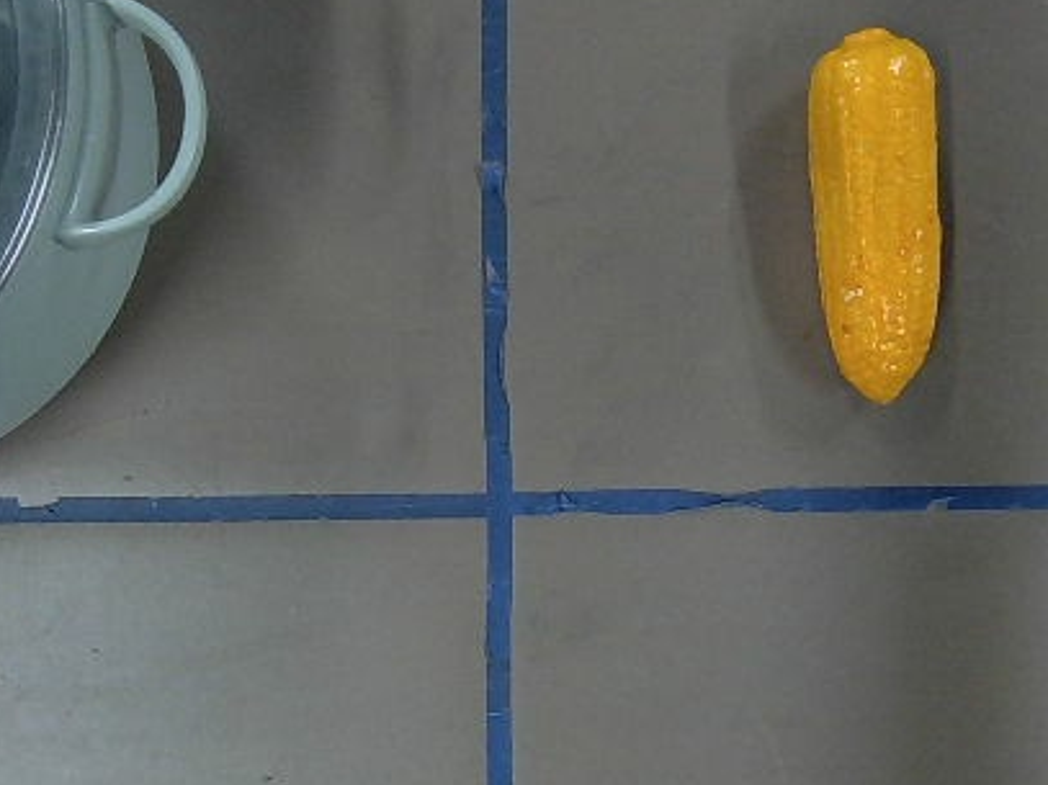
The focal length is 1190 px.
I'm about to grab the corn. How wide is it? 4 cm
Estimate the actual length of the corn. 14 cm
